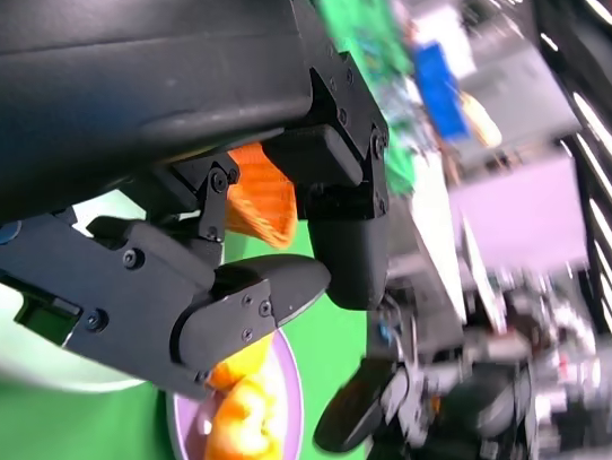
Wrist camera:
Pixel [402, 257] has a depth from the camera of 1.45 metres.
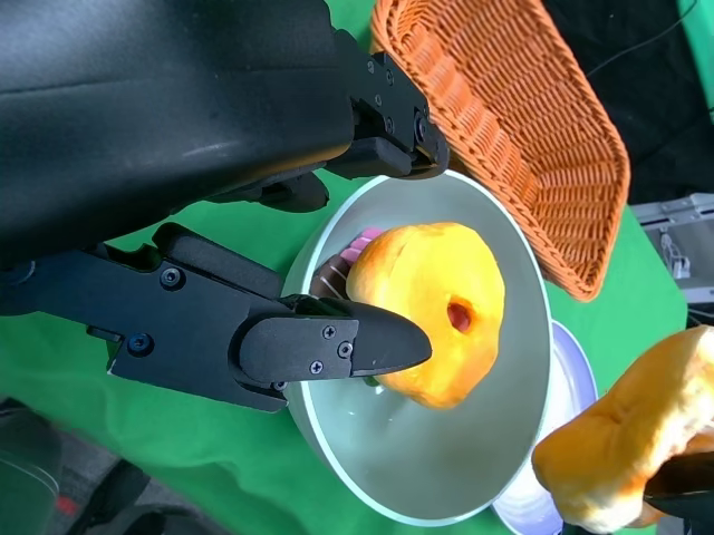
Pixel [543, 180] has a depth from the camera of 0.47 metres.
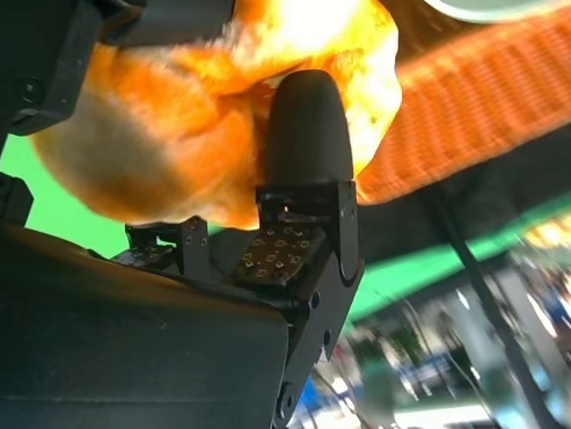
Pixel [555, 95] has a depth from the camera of 0.40 metres.
